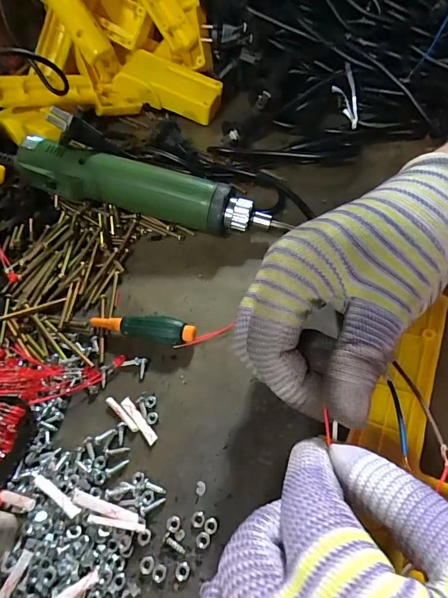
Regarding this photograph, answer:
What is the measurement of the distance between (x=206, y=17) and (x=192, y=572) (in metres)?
0.456

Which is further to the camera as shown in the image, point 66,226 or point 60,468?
point 66,226

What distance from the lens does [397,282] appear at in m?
0.167

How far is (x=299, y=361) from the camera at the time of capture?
0.173 metres

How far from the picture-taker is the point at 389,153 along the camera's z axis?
366 mm

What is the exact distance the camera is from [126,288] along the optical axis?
0.994 feet

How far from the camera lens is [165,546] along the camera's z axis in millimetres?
200

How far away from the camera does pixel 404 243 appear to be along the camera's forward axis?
0.166 metres

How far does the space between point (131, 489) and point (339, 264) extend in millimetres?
165

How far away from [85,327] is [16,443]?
0.085 metres

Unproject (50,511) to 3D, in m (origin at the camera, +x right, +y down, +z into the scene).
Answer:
(-0.092, 0.113, 0.206)

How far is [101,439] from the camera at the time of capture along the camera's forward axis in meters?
0.232

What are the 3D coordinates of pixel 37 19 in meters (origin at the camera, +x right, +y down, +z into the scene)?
(-0.207, -0.310, 0.430)

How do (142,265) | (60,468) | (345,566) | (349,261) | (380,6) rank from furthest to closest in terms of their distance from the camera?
(380,6)
(142,265)
(60,468)
(349,261)
(345,566)

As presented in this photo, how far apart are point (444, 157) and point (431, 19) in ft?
0.989

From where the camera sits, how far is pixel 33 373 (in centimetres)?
25.2

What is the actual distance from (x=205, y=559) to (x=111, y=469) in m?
0.070

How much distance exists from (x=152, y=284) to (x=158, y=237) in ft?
0.160

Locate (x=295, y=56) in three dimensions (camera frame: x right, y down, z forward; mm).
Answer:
(71, -240, 383)

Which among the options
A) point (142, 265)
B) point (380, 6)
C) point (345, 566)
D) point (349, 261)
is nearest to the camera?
point (345, 566)

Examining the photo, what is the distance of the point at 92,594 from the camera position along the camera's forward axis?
18.6 cm

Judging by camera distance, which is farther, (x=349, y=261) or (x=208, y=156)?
(x=208, y=156)
